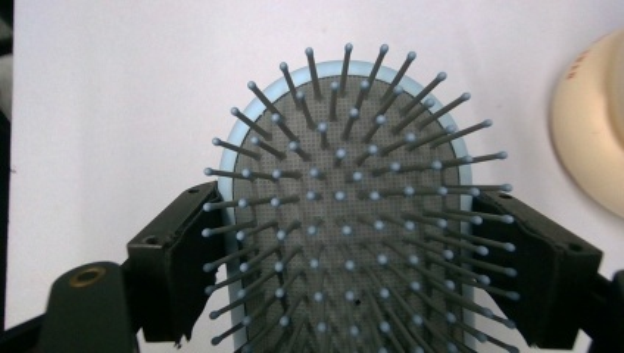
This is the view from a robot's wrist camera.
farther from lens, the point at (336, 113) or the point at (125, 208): The point at (125, 208)
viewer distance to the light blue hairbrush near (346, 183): 7.6cm
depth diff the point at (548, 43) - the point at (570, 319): 12.6cm
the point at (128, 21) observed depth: 18.3cm
